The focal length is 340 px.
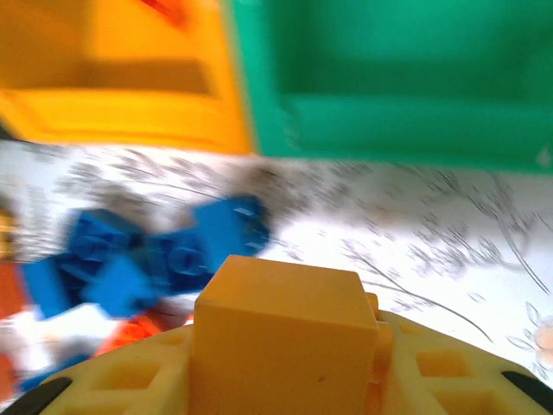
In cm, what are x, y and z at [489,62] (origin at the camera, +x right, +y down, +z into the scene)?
(9.2, -6.3, 14.5)

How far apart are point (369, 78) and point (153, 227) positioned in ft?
0.451

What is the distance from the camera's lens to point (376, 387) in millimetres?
62

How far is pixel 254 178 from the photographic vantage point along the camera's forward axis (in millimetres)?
175

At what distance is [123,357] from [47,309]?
135 mm

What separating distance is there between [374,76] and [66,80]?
0.157 m

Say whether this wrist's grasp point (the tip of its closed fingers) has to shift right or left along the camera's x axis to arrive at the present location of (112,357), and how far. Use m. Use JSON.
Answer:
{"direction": "left", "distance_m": 0.036}

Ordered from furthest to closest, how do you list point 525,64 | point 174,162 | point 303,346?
point 174,162, point 525,64, point 303,346

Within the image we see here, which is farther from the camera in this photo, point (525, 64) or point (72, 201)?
point (72, 201)

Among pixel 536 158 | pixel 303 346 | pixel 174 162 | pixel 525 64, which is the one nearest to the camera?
pixel 303 346

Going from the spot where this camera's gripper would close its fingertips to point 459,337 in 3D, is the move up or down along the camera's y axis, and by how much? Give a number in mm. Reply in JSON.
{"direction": "down", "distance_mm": 26}

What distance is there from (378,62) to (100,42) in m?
0.149

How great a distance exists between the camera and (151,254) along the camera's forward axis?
0.567ft

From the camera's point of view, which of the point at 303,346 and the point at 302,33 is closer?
the point at 303,346

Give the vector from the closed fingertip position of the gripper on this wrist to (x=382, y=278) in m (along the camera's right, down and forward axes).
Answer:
(0.049, -0.001, 0.071)

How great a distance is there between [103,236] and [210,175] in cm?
6.3

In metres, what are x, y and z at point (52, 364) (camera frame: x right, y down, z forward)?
(-0.145, 0.100, 0.213)

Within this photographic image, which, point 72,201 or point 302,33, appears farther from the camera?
point 72,201

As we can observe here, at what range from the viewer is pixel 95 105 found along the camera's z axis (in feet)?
0.466

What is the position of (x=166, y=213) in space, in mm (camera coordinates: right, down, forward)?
(-63, 4, 187)

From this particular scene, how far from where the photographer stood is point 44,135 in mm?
159

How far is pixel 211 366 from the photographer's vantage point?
0.069 meters

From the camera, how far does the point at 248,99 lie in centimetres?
11.8

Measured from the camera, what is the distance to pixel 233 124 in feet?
0.426

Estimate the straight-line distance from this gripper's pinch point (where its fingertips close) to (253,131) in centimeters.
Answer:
7.5

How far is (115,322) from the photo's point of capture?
0.200 metres
